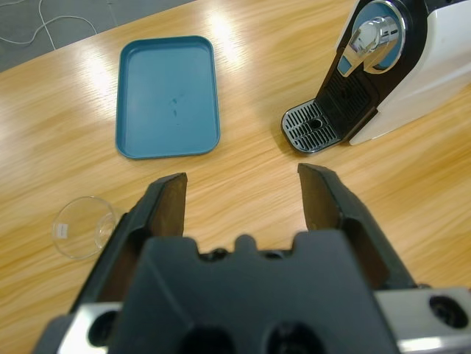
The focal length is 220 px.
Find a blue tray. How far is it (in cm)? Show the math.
Position in the image: (167, 113)
Endpoints: (118, 100), (216, 93)
Apparent size = √((216 - 118)² + (100 - 93)²) = 98 px
True size ≈ 16.8 cm
Depth = focal length × true size / apparent size = 220 × 16.8 / 98 = 37.7 cm
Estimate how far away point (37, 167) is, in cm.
34.9
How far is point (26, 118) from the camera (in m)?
0.37
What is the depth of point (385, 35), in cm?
19.2
